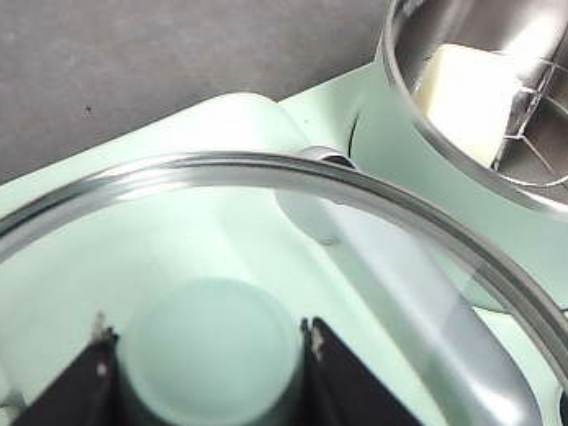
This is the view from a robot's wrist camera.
Please tell me the depth of point (295, 46) as seen from the camera. Answer in m.
Roughly 0.499 m

Please tell me the depth of point (357, 217) as seen from the camera. Answer in m.
Roughly 0.293 m

Please tell me the depth of point (157, 367) as seen from the camera. Answer in m.
Roughly 0.103 m

Please tell me the depth of point (446, 48) as seen from the camera. Answer in m.
Roughly 0.359 m

Please tell me the depth of point (239, 9) as seen from the camera. Answer in m.
Roughly 0.510 m

Please tell me the depth of point (136, 398) as seen from the camera. Answer in m.
Roughly 0.100 m

distance camera point (534, 118)
Answer in m.
Roughly 0.397 m

